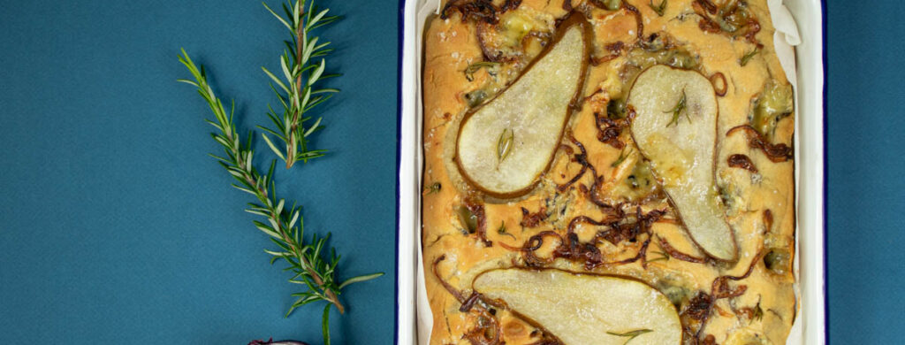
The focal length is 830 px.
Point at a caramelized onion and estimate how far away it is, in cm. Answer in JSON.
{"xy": [763, 144], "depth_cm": 39.2}
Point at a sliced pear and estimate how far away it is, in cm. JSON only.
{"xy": [683, 150], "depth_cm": 38.9}
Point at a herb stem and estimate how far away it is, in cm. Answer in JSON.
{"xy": [274, 207], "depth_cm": 47.9}
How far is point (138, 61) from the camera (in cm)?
51.1
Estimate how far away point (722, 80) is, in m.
0.393
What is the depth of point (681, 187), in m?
0.390
